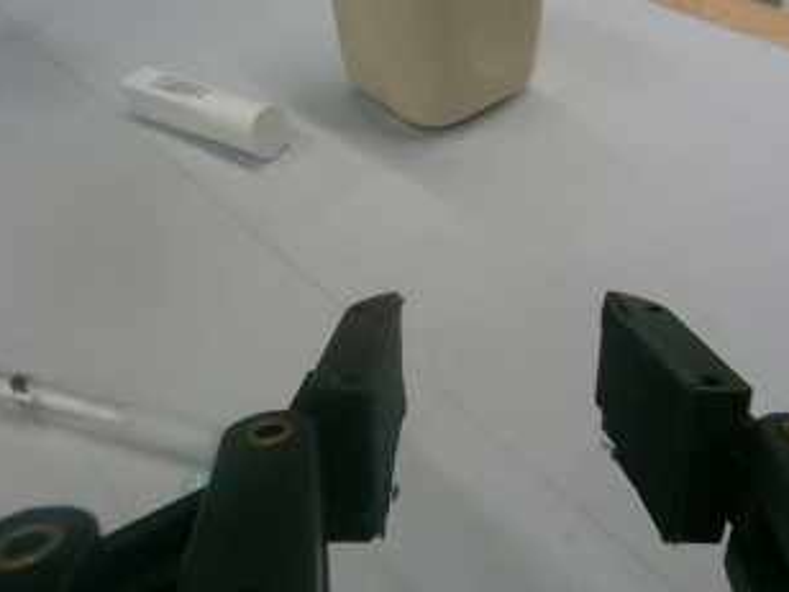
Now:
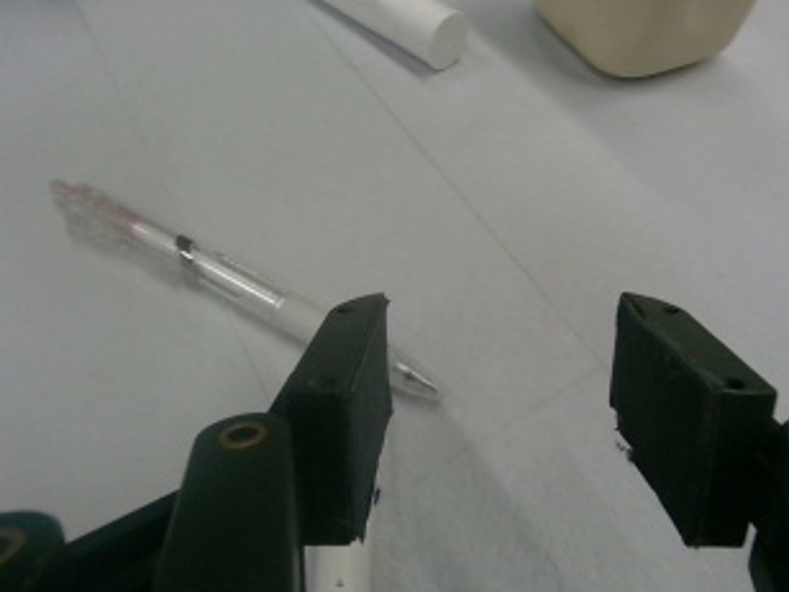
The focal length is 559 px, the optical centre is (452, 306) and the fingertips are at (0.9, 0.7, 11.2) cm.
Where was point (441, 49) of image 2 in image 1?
[264, 140]
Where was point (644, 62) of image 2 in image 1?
[455, 108]
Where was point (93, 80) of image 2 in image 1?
out of view
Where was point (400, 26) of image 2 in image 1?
[221, 128]
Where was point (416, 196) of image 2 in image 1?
[256, 281]
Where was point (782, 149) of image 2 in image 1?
[598, 157]
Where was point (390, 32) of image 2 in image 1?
[216, 135]
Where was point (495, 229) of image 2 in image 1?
[336, 294]
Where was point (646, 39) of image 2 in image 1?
[446, 86]
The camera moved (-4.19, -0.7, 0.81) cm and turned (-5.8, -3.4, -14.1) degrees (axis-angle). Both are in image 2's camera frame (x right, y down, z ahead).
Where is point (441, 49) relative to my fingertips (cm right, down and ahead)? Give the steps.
Match in image 1: (264, 140)
Lens distortion: small
With the camera's turn undone = (264, 140) rotated by (5.8, 3.4, 14.1) degrees = (347, 42)
Parallax in x = 347 − 441 = -94 px
Pixels from centre = 347 − 452 = -105 px
Depth = (focal length × move right − pixels from centre × move ahead) ÷ parallax = (559 × (-4.19) − (-105) × 0.81) ÷ (-94) = (-2342.21 − (-85.05)) ÷ (-94) = -2257.16 ÷ (-94) = 24.0 cm
Right of the camera = (x − centre x) × depth ÷ focal length = (441 − 452) × 24.0 ÷ 559 = -0.5 cm
Down from the camera = (y − centre y) × depth ÷ focal length = (49 − 306) × 24.0 ÷ 559 = -11.0 cm
From the fingertips = (right, down, depth) − fingertips = (-0.5, -11.0, 24.0) − (0.9, 0.7, 11.2) = (-1.4, -11.7, 12.8) cm
Between the fingers? no
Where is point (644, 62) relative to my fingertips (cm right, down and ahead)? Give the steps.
Match in image 1: (455, 108)
Lens distortion: small
With the camera's turn undone = (455, 108) rotated by (5.8, 3.4, 14.1) degrees = (546, 52)
Parallax in x = 546 − 644 = -98 px
Pixels from centre = 546 − 452 = 94 px
Depth = (focal length × move right − pixels from centre × move ahead) ÷ parallax = (559 × (-4.19) − 94 × 0.81) ÷ (-98) = (-2342.21 − 76.14) ÷ (-98) = -2418.35 ÷ (-98) = 24.7 cm
Right of the camera ≈ 8.6 cm
Down from the camera ≈ -10.9 cm
From the fingertips = (right, down, depth) − fingertips = (8.6, -10.9, 24.7) − (0.9, 0.7, 11.2) = (7.7, -11.6, 13.5) cm
Between the fingers? no
